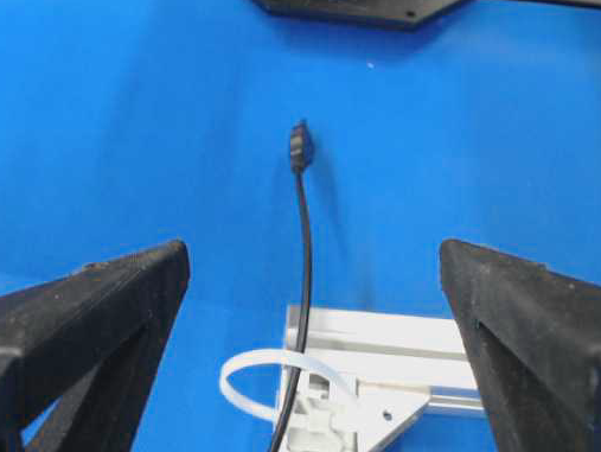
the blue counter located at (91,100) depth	40.6 centimetres
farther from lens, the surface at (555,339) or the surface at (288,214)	the surface at (288,214)
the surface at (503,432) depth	12.3 centimetres
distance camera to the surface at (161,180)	37.7 centimetres
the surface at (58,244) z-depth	35.1 centimetres
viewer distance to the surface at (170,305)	14.7 centimetres
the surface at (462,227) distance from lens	37.4 centimetres
